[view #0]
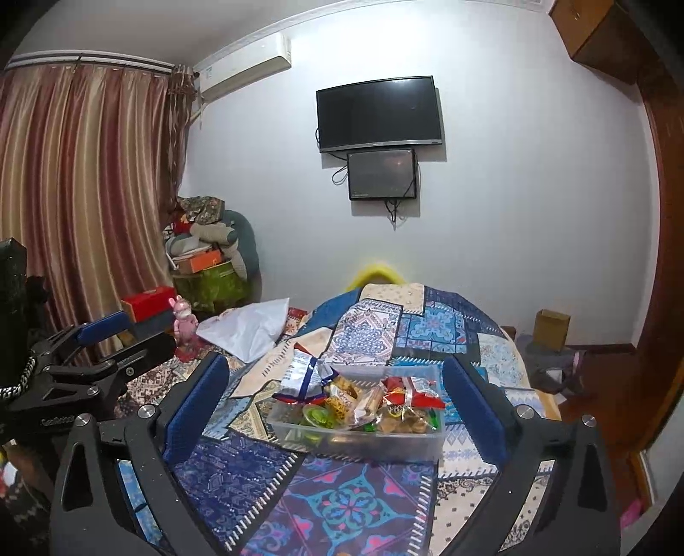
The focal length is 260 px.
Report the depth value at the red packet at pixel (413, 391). about 0.35 metres
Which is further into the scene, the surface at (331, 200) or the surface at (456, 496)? the surface at (331, 200)
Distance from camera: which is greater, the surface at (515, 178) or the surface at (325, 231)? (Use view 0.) the surface at (325, 231)
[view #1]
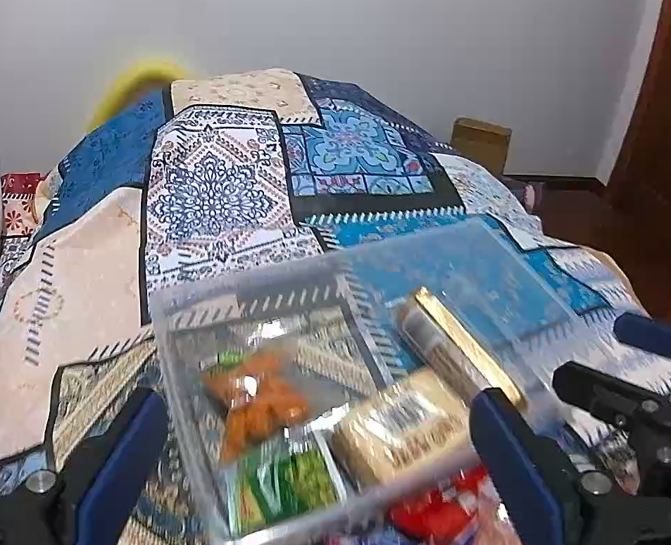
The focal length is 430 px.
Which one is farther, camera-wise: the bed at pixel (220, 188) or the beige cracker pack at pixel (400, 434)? the bed
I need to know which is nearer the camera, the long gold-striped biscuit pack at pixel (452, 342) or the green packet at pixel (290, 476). the green packet
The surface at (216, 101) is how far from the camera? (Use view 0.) about 1.68 metres
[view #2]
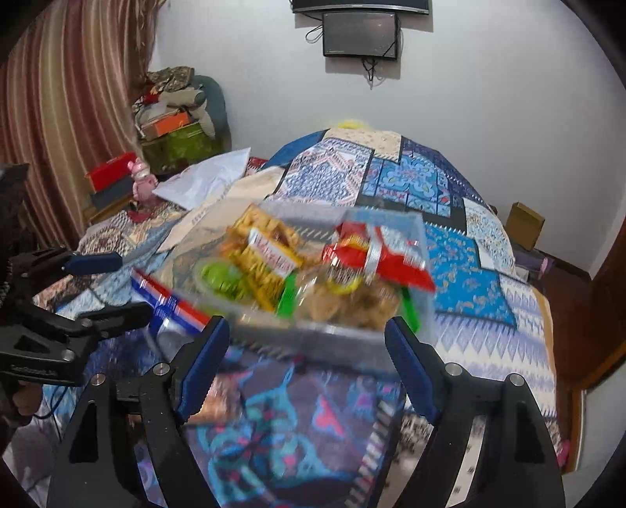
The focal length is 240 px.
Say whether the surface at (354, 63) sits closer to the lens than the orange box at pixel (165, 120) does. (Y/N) Y
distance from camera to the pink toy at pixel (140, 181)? about 0.85 metres
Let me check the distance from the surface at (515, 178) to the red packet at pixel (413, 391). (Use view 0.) about 1.42 metres
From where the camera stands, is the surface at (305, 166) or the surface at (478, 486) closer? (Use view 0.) the surface at (478, 486)
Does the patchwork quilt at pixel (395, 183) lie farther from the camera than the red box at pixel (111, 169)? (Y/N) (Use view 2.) N
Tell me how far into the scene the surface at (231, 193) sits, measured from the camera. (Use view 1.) about 0.48 metres
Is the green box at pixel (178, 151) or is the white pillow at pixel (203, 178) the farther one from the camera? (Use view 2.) the green box
